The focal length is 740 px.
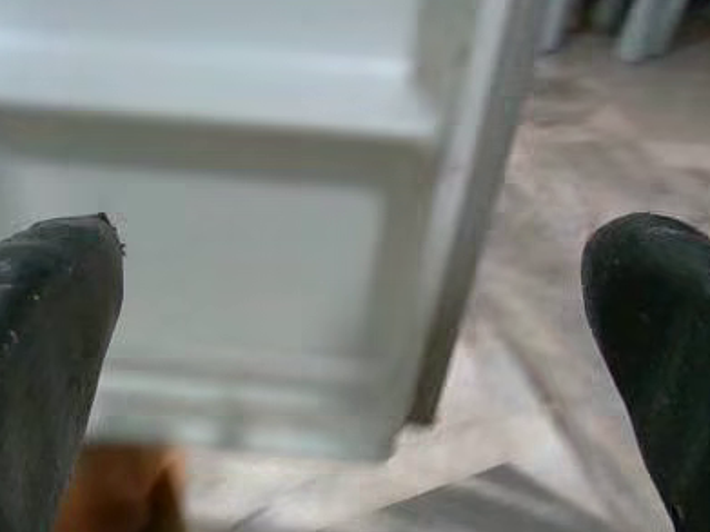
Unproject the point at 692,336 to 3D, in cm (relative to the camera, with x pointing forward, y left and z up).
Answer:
(8.2, -3.6, -0.7)

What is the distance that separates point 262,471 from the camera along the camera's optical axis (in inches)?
38.57

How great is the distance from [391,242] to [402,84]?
0.13 m

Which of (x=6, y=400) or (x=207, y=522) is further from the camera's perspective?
(x=207, y=522)

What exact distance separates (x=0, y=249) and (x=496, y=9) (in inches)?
15.94

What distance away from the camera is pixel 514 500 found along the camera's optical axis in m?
1.00

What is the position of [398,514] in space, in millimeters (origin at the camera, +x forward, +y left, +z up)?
(966, -53, -312)

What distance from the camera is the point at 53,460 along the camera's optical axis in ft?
0.26

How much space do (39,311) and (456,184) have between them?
0.46 meters

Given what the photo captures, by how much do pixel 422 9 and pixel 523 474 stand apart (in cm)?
73.6

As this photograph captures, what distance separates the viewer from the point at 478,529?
3.181ft

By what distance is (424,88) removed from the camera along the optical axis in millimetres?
498

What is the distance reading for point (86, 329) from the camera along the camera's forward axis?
0.09 meters

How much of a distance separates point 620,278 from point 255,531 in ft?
2.96

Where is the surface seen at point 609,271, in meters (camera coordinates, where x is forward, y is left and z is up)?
(0.101, -0.033, -0.001)

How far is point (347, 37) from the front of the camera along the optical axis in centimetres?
48.6

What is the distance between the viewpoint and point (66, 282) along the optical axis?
78mm

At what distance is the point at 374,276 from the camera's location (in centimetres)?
60.4

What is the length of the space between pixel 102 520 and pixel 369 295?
0.43 meters
